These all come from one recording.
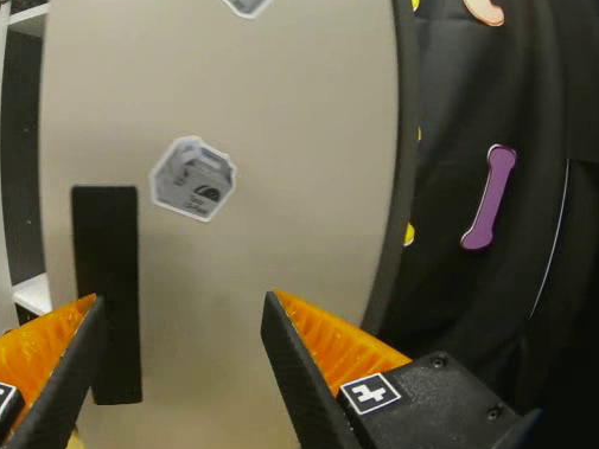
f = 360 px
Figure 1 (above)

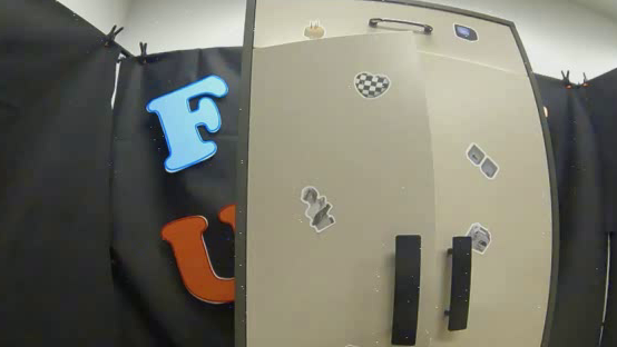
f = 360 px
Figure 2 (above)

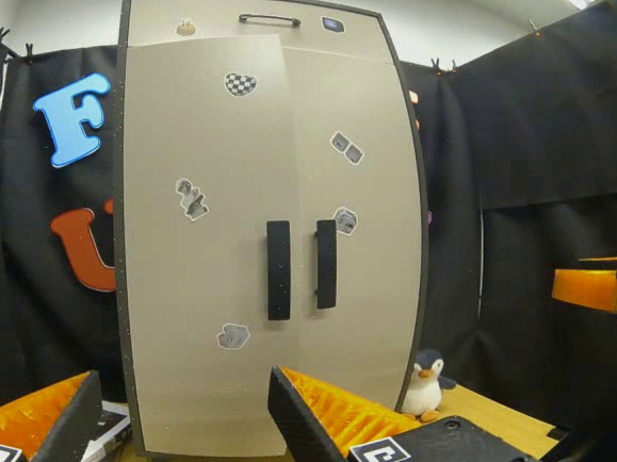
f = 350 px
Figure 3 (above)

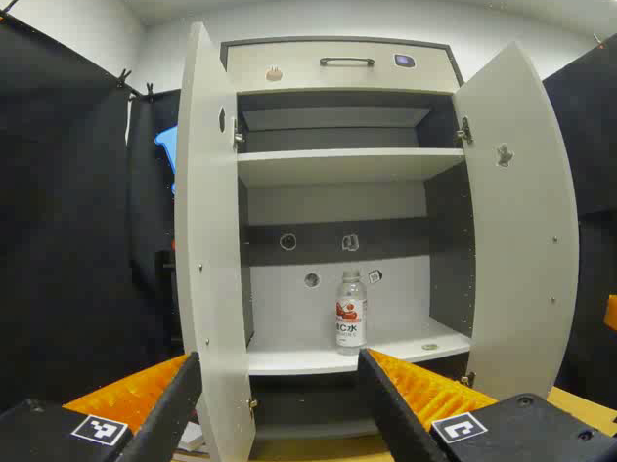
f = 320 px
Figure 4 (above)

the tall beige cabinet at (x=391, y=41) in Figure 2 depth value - 41 centimeters
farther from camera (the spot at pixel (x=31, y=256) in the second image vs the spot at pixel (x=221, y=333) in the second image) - the spot at pixel (x=221, y=333) in the second image
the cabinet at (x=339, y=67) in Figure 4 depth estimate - 55 centimeters
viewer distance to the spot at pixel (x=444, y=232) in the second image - 42 centimeters
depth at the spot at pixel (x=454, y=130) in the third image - 130 centimeters
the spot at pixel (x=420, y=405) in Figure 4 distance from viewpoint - 9 centimeters
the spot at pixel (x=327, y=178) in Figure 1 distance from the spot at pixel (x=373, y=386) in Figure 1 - 19 centimeters
